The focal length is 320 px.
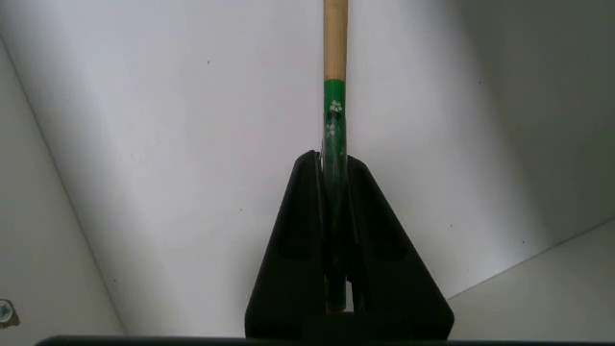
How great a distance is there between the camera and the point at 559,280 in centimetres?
16.4

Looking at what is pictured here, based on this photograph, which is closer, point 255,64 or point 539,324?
point 539,324

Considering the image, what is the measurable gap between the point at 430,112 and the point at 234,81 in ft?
0.39

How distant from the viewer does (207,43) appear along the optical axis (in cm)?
17.9

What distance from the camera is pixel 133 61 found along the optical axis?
17.3 cm

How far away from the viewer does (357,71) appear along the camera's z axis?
0.19m

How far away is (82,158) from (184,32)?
0.09 metres

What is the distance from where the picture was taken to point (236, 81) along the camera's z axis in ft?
0.59

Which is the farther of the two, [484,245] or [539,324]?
[484,245]

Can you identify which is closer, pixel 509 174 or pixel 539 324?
pixel 539 324

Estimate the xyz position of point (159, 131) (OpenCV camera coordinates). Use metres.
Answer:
(-0.081, -0.022, 0.173)

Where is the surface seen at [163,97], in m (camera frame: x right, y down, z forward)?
(-0.079, -0.040, 0.174)

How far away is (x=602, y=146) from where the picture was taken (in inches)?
8.11

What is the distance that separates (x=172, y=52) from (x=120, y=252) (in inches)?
4.51

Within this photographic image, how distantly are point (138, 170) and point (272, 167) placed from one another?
0.239 feet

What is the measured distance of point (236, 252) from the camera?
0.572 feet

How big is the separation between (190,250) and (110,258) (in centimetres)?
4.5

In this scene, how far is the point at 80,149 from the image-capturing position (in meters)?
0.17

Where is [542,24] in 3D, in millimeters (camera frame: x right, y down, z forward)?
(155, -96, 208)

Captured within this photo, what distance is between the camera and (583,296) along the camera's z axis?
147 millimetres

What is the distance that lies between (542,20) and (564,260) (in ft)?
0.50
